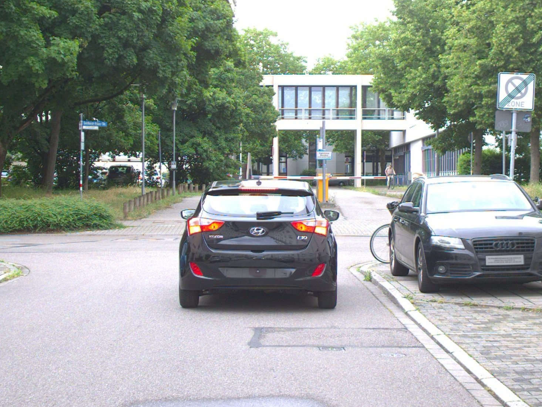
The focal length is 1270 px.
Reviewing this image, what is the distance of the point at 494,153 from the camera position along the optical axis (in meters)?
65.2

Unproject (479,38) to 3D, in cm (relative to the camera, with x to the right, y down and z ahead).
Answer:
(857, -673, 5205)

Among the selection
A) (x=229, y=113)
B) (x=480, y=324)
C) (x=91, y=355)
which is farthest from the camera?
(x=229, y=113)

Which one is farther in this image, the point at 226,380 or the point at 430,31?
the point at 430,31

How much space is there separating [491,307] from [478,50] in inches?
1563

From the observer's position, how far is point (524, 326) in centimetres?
1288

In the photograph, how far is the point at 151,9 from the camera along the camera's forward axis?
38231 mm

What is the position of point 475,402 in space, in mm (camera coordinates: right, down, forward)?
(1387, 1337, 8609)

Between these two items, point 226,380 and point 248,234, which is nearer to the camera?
point 226,380

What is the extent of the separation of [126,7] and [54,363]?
94.5 feet

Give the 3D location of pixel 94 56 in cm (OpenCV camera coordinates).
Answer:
(-541, -446, 3872)

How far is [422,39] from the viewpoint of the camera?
57458 mm

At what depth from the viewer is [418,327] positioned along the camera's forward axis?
503 inches

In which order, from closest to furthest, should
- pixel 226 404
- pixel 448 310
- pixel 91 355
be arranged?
1. pixel 226 404
2. pixel 91 355
3. pixel 448 310

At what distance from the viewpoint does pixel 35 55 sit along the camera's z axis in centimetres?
3641

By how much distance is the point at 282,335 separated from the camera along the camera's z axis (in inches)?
473

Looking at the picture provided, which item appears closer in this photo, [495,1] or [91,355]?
[91,355]

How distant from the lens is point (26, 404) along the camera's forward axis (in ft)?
27.8

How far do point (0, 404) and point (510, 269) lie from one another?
7.83 metres

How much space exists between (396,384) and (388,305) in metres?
5.61

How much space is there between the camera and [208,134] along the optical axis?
66395 millimetres

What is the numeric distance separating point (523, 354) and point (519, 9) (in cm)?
4245

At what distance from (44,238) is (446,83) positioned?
3111 cm
